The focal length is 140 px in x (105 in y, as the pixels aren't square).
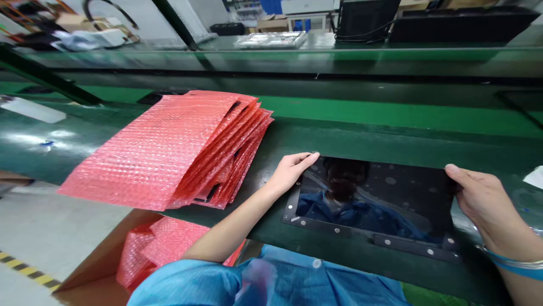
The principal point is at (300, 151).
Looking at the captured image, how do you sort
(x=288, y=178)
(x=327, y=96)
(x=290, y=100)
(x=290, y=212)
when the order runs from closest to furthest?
(x=288, y=178) < (x=290, y=212) < (x=290, y=100) < (x=327, y=96)

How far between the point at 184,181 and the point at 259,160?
15.7cm

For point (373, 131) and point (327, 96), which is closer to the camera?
point (373, 131)

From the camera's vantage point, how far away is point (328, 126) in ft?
1.279

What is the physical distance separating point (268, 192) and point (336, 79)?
0.715m

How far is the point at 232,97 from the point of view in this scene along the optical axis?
11.53 inches

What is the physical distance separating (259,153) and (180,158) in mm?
169

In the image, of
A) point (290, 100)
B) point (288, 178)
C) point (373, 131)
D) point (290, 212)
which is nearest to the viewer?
point (288, 178)

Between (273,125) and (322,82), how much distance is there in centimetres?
46.9

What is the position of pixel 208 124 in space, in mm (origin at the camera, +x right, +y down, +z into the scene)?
(-164, -63, 250)

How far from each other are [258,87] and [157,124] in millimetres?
649

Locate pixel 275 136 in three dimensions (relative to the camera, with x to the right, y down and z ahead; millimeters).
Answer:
(-70, -54, 386)

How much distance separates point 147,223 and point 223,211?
0.549 m

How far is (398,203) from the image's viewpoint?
0.231 metres

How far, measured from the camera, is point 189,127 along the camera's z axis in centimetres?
24.9

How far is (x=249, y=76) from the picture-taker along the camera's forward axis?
0.703 m

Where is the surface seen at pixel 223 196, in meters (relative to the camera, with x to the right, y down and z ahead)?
(-0.156, 0.119, 0.285)

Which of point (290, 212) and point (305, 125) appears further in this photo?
point (305, 125)

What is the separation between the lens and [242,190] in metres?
0.319

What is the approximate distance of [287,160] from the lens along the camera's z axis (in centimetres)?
25.0

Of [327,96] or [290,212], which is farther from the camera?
[327,96]

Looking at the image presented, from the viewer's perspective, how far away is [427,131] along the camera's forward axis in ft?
1.190

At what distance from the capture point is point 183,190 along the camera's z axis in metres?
0.227
